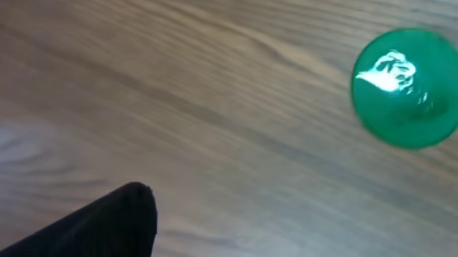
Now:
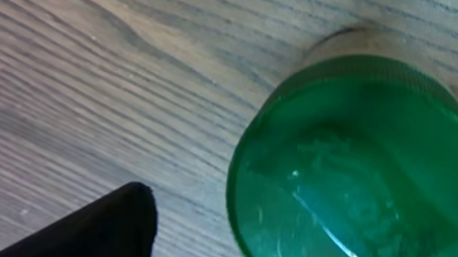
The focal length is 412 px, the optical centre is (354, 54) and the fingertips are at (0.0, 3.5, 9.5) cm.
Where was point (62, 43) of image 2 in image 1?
[236, 64]
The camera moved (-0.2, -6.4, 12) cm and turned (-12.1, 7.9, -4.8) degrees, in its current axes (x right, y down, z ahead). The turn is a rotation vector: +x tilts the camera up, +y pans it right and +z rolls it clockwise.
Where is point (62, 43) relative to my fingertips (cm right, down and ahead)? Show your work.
Match in image 1: (236, 64)
Lens distortion: small
Without the rotation = (236, 64) rotated by (12.1, -7.9, 4.8) degrees = (172, -39)
Disparity in x = 172 - 62 = 110 px
Pixels from centre = 172 - 354 = -182 px
Depth = (focal length * move right - pixels from centre * move ahead) / disparity = (412 * (-0.2) - (-182) * 12) / 110 = (-82.4 - (-2184)) / 110 = 2101.6 / 110 = 19.1 cm
Right of the camera ~ -13.7 cm
Down from the camera ~ -0.5 cm
From the fingertips = (right, down, depth) - fingertips = (-13.7, -0.5, 19.1) - (0.0, 3.5, 9.5) = (-13.7, -4.0, 9.6) cm
Between the fingers? no
